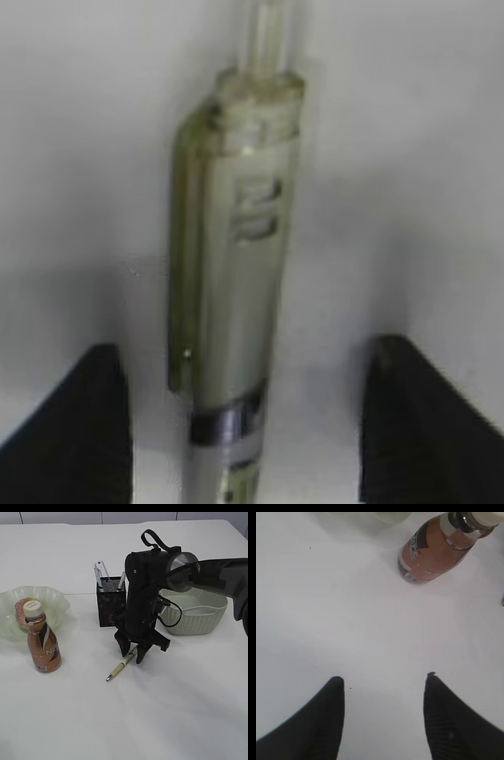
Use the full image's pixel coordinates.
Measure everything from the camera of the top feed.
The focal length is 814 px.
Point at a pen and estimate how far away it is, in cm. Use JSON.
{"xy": [233, 326], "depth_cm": 10.6}
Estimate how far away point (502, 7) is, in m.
0.09
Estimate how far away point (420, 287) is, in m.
0.11
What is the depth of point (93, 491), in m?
0.09
